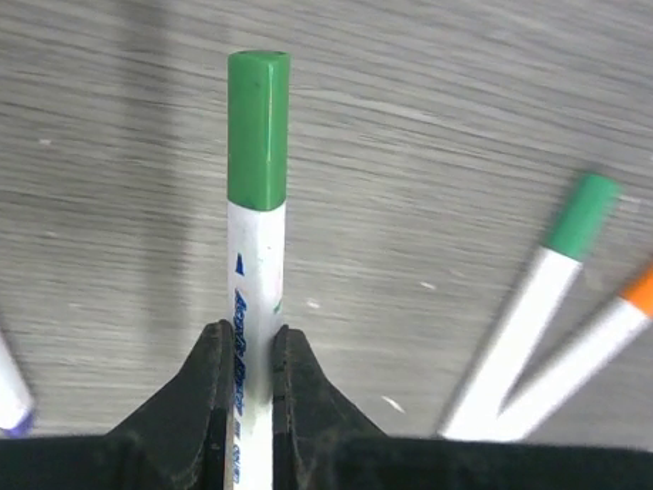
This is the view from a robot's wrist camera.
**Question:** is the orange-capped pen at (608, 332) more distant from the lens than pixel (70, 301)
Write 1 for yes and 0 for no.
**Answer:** 1

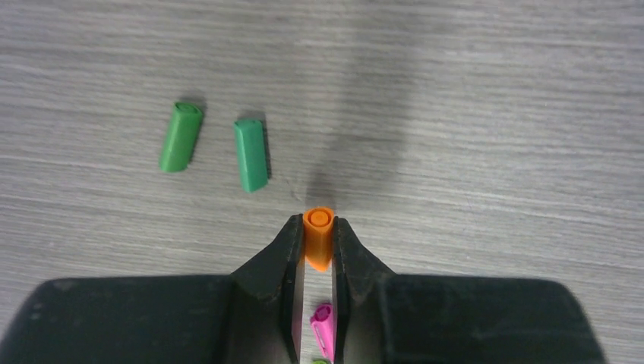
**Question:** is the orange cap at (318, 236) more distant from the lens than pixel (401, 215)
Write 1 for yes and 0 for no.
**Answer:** 0

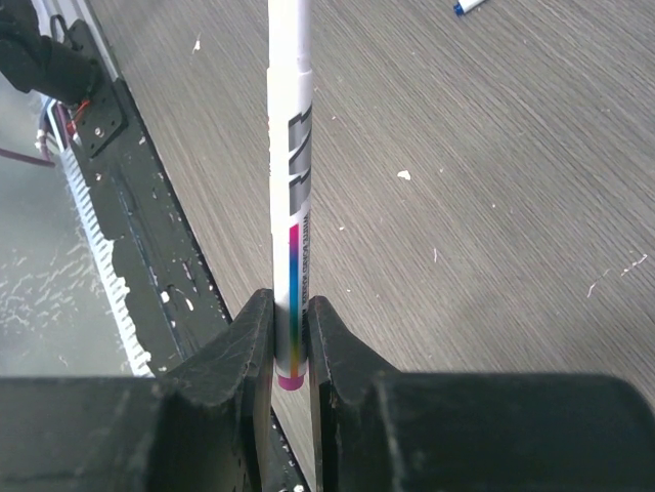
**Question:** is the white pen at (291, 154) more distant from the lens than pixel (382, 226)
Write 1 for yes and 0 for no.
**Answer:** 0

